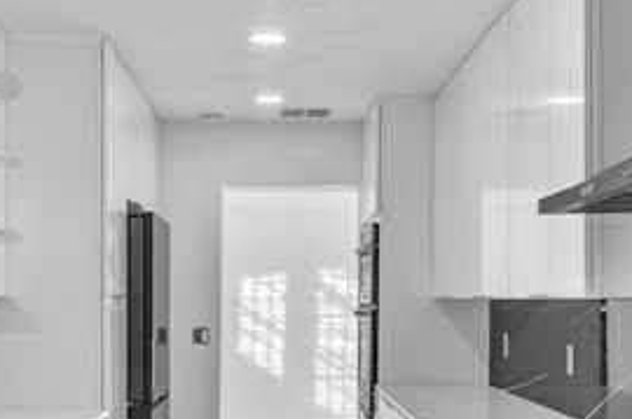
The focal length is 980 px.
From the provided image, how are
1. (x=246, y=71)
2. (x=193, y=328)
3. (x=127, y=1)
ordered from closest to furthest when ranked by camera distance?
(x=127, y=1) → (x=246, y=71) → (x=193, y=328)

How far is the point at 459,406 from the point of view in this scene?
4.12 meters

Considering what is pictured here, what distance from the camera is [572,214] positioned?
8.92ft

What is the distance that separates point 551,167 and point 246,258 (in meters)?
7.12

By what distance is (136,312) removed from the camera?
4.50 metres

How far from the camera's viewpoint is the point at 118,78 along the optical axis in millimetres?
4467

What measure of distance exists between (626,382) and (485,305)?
6.23 feet

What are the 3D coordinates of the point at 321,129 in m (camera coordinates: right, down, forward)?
(0.03, -0.49, 6.15)

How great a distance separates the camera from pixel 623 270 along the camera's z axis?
2.80 meters

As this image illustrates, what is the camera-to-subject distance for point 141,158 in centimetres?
523

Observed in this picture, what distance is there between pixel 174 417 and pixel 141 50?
8.01ft

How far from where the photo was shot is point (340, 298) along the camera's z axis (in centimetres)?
992

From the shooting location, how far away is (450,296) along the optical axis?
4789mm

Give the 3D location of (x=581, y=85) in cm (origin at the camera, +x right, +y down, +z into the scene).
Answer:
(72, -33, 273)

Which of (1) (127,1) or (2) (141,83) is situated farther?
(2) (141,83)

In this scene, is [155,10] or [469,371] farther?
[469,371]

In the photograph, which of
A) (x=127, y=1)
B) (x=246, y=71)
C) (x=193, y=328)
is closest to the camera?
(x=127, y=1)

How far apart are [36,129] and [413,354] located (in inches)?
89.2

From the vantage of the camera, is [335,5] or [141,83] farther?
[141,83]

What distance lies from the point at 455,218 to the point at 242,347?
5.64 meters

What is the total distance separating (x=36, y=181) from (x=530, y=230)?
6.81 feet

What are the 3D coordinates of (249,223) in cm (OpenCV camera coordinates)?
(-68, 15, 995)

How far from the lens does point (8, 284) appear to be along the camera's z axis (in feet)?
13.3
